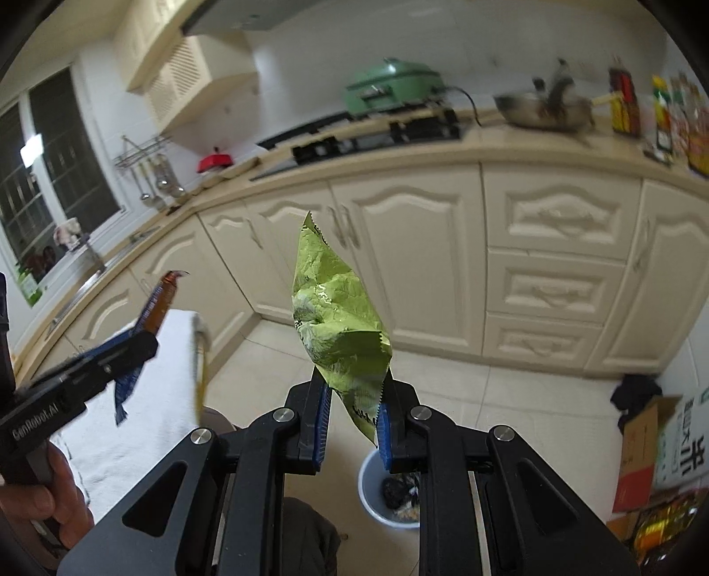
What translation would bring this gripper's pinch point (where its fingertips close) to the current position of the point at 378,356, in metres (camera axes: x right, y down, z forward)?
(0.008, -0.018, -0.054)

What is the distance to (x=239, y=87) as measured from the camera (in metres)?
1.193

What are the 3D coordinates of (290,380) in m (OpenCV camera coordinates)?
(-0.262, 0.413, 1.199)

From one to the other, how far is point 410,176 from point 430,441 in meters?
0.648

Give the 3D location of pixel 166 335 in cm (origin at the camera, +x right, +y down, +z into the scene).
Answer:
(-33.5, 8.3, 42.3)

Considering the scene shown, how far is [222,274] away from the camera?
1331mm

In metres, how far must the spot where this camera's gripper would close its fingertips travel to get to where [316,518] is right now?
0.418

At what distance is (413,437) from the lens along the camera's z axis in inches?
2.77

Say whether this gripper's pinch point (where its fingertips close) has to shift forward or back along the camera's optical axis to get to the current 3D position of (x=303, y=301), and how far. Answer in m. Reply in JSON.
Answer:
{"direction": "back", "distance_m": 0.048}

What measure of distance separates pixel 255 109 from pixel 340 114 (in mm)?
814

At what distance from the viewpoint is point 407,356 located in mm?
1112

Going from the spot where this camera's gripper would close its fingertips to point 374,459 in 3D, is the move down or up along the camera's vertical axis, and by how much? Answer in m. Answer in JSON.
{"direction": "down", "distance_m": 0.396}

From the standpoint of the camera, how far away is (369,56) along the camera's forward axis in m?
0.860

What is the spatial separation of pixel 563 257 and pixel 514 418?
573 millimetres

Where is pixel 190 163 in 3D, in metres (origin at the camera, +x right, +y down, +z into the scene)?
(-1.118, -0.909, 1.558)

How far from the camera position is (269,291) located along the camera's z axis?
1309 millimetres

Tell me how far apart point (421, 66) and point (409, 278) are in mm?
664

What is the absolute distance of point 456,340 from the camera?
3.056 ft

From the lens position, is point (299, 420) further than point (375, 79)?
No

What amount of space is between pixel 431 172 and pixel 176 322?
2.086 feet

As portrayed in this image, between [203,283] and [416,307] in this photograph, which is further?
[203,283]

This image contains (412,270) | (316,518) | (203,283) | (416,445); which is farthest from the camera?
(203,283)

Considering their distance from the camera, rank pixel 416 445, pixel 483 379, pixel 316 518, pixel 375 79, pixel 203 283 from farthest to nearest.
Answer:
pixel 203 283 → pixel 483 379 → pixel 375 79 → pixel 316 518 → pixel 416 445

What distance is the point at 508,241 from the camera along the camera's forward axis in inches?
23.36

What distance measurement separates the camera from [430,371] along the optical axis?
3.349 feet

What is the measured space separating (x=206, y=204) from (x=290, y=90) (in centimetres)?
73.5
